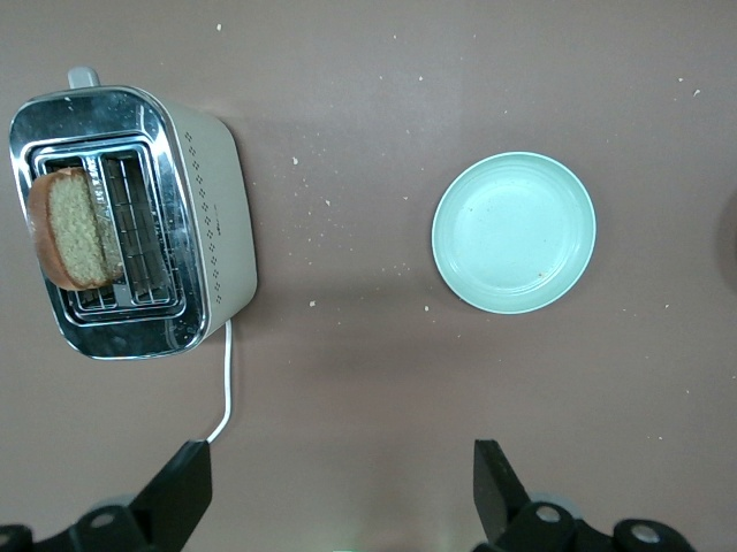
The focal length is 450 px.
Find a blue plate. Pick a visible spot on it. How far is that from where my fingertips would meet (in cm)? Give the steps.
Where the fingertips would meet: pixel (344, 449), depth ≈ 16.4 cm
Blue plate: pixel (515, 219), depth ≈ 55.4 cm
Ahead = object depth - fingertip depth = 55.4 - 16.4 = 39.0 cm
Right of the fingertips ≈ 18.8 cm
Down from the fingertips ≈ -13.9 cm
Total distance = √(ahead² + right² + down²) = √(39.0² + 18.8² + (-13.9)²) = 45.5 cm
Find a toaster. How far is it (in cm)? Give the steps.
Pixel: (159, 160)
Edges: (108, 86), (169, 354)
Apparent size = √((169 - 108)² + (354 - 86)²) = 275 px
Actual size ≈ 24.2 cm
Distance = focal length · actual size / apparent size = 450 · 24.2 / 275 = 39.6 cm
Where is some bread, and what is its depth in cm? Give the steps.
Pixel: (70, 235)
Edges: (58, 171), (86, 289)
Apparent size = √((86 - 58)² + (289 - 171)²) = 121 px
Actual size ≈ 10.1 cm
Distance = focal length · actual size / apparent size = 450 · 10.1 / 121 = 37.6 cm
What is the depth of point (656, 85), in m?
0.52
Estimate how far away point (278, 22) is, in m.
0.52
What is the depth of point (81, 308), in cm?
41.7
